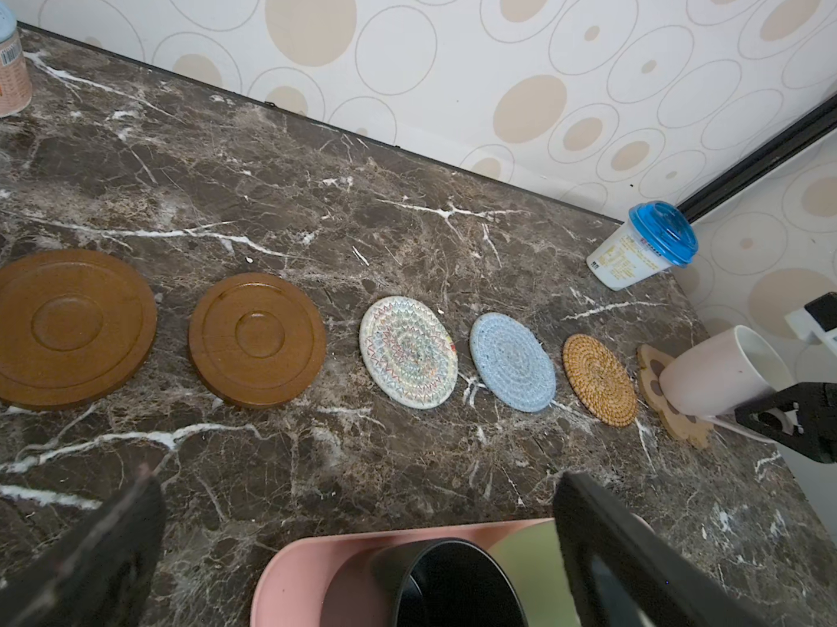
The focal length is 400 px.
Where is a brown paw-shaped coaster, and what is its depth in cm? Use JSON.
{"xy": [689, 429], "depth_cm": 49.0}
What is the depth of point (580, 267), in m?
0.595
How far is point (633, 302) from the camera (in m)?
0.610
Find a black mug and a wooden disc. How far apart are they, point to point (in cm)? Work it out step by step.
Black mug: pixel (394, 601), depth ≈ 18.4 cm
Wooden disc: pixel (60, 319), depth ≈ 26.9 cm
Difference in the image plane ≈ 24.7 cm
Depth difference = 26.9 - 18.4 = 8.5 cm
Straight-line distance = sqrt(difference in the image plane^2 + depth difference^2) = sqrt(24.7^2 + 8.5^2) = 26.1 cm
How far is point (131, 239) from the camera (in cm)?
32.8
